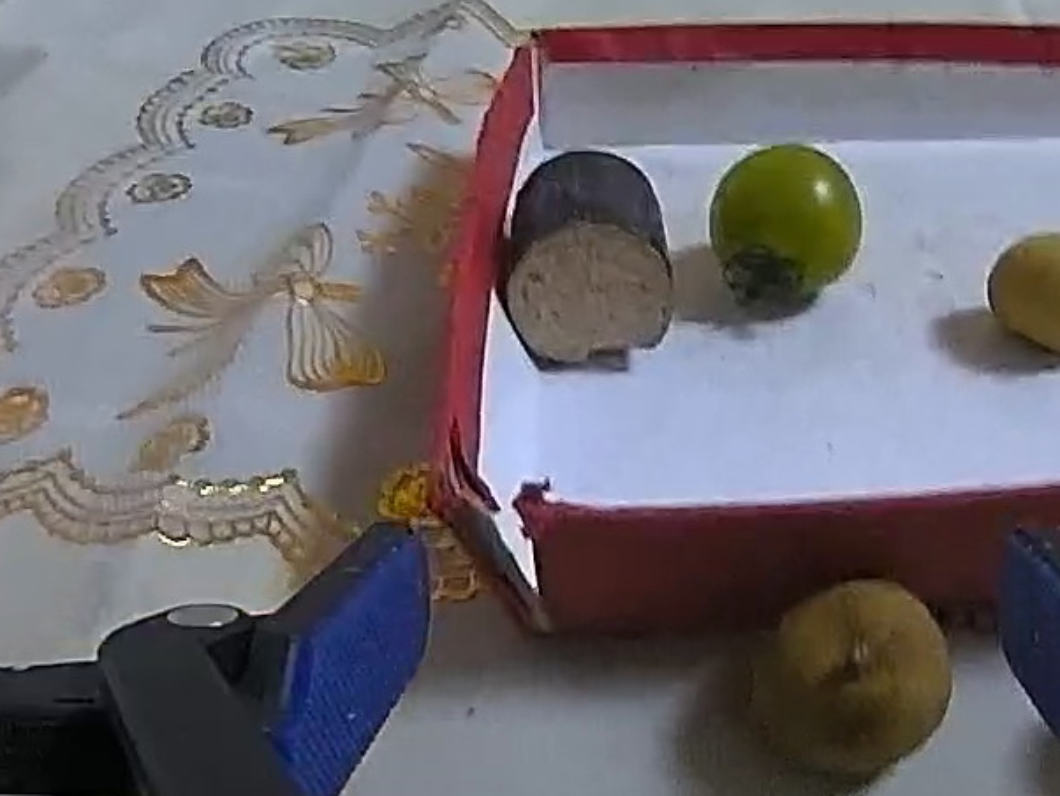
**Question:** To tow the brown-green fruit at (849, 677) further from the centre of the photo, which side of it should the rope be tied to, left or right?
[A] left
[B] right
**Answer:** B

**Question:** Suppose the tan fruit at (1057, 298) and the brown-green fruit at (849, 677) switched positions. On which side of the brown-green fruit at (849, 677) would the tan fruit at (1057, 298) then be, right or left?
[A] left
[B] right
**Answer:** A

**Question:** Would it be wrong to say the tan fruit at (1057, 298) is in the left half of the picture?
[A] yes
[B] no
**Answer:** A

